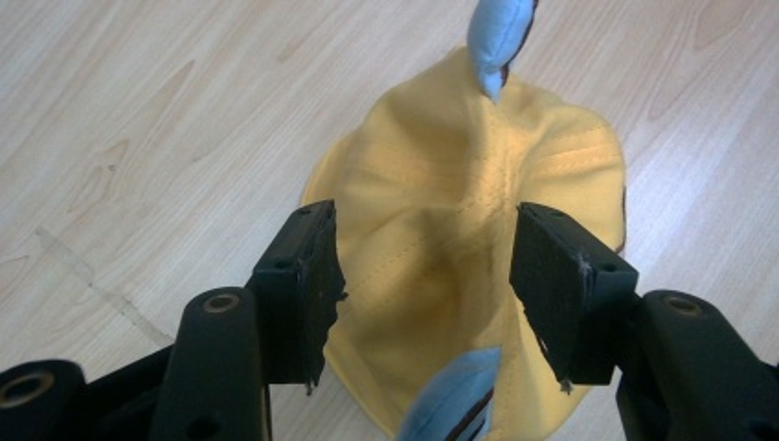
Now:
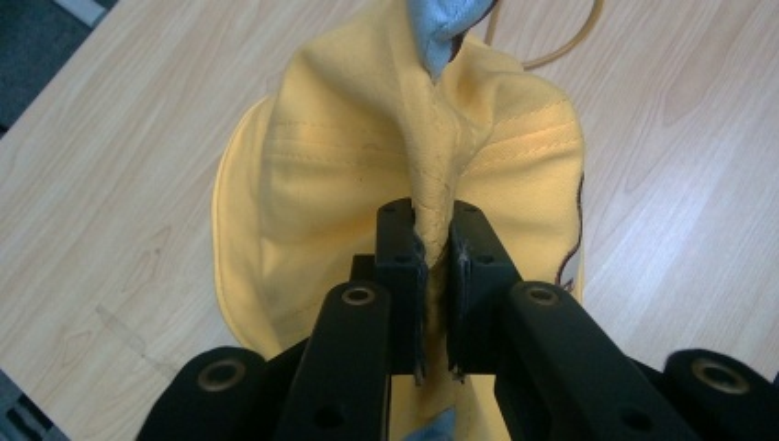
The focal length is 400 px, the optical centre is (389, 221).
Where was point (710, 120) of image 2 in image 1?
[746, 45]
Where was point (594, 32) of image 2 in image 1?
out of view
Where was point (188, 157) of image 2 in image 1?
[151, 62]
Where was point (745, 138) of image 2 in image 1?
out of view
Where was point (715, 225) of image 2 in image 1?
[744, 160]
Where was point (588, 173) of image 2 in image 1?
[608, 99]
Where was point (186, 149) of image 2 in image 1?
[149, 54]
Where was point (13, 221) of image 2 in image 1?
out of view
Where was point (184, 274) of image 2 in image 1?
[142, 195]
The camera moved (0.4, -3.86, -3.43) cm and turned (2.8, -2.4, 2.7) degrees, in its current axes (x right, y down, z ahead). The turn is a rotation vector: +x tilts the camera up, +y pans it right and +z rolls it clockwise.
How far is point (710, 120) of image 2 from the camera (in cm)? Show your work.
Same point in image 1: (746, 45)
Lens distortion: small
With the camera's turn undone = (746, 45) rotated by (-2.8, 2.4, -2.7) degrees = (761, 44)
Parallax in y = 44 - 120 = -76 px
Pixels from centre = 44 - 221 = -177 px
Depth = (focal length × move down - pixels from centre × move ahead) / parallax = (400 × (-3.86) - (-177) × (-3.43)) / (-76) = (-1544 - 607.11) / (-76) = -2151.11 / (-76) = 28.3 cm
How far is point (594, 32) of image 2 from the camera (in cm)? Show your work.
Same point in image 1: out of view, so can't triangulate
Estimated depth ≈ 31.0 cm
